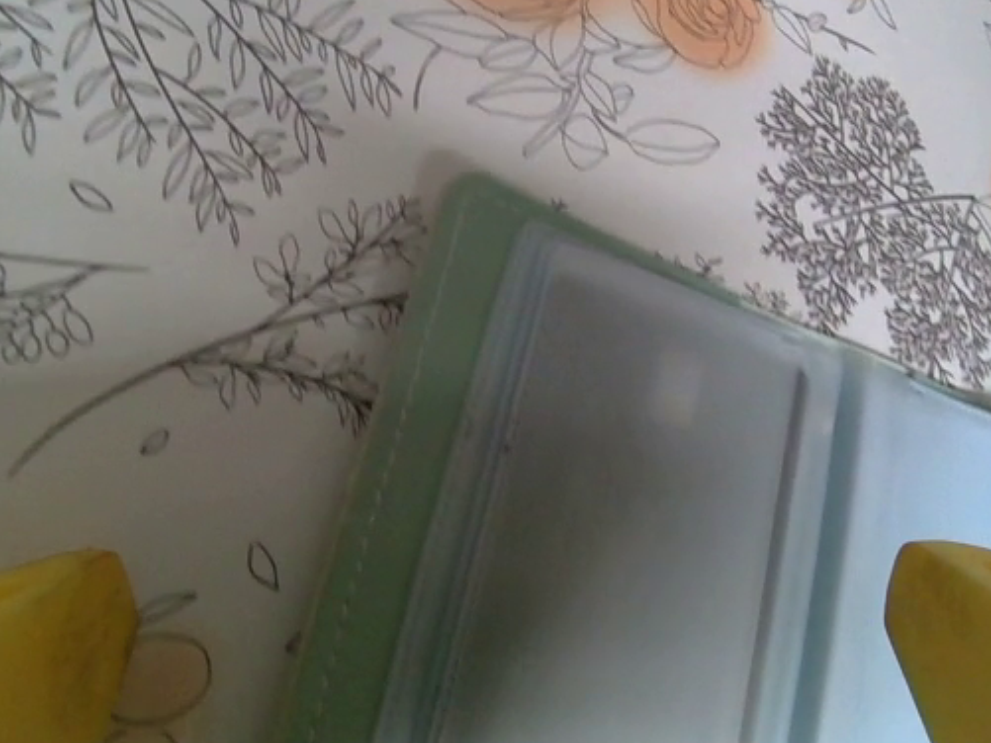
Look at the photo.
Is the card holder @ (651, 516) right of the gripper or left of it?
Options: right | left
right
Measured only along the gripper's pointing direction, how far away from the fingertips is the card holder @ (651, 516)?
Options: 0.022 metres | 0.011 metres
0.022 metres
